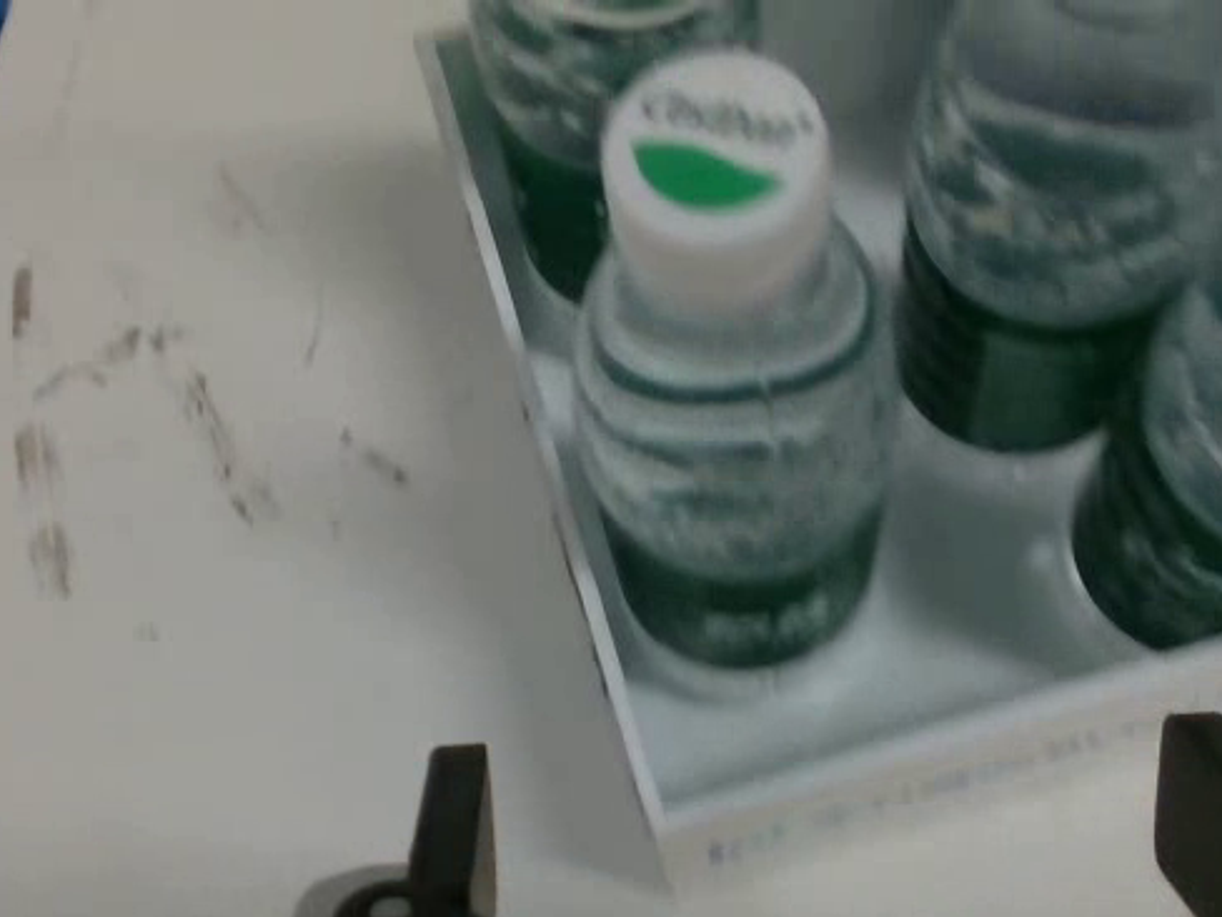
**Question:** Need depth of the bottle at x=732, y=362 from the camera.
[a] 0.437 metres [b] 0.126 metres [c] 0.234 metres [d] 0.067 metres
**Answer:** c

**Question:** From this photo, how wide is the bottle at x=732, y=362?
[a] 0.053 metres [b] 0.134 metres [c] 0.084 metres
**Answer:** a

